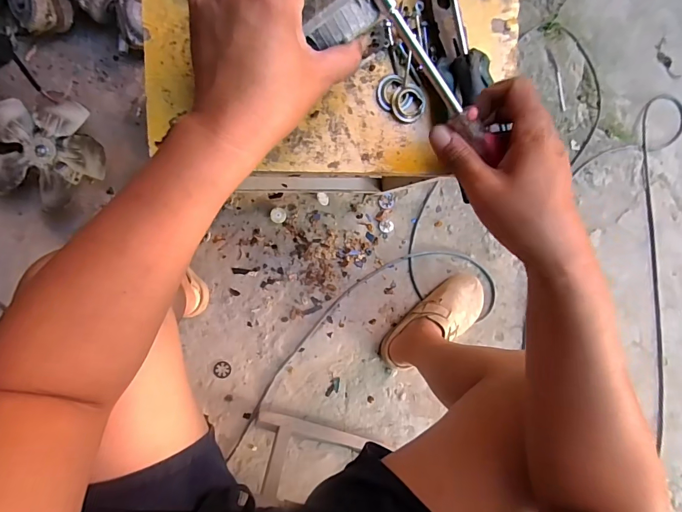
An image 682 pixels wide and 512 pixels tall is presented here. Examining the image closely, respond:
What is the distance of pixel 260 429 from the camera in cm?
78.0

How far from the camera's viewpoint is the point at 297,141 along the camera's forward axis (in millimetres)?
351

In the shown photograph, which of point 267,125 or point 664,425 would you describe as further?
point 664,425

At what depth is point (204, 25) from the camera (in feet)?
0.74

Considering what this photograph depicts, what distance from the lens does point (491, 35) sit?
1.233ft

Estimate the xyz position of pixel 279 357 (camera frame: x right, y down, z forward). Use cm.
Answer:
(-11.9, 19.8, 77.8)

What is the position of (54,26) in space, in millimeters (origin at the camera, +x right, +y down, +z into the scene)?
(-461, -370, 641)

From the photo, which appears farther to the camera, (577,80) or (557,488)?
(577,80)

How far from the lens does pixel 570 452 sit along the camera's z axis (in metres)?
0.29

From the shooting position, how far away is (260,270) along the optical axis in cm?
77.0

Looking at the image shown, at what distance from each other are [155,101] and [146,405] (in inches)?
10.08

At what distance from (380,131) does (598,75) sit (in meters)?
0.82

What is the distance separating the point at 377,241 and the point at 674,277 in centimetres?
67.8

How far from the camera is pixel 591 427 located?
271mm

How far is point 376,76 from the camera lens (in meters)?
0.36

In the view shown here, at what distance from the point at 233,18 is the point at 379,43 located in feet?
0.57

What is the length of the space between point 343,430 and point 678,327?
0.78 m

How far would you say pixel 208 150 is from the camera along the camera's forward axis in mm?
226

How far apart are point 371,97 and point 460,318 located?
545 millimetres

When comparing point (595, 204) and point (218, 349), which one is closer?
point (218, 349)

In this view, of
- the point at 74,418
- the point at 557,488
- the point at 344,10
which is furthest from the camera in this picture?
the point at 557,488

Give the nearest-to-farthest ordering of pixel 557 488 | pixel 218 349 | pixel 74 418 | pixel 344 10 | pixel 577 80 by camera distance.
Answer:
pixel 74 418, pixel 344 10, pixel 557 488, pixel 218 349, pixel 577 80

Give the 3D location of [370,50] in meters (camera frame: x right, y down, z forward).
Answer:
(0.027, -0.184, 0.356)
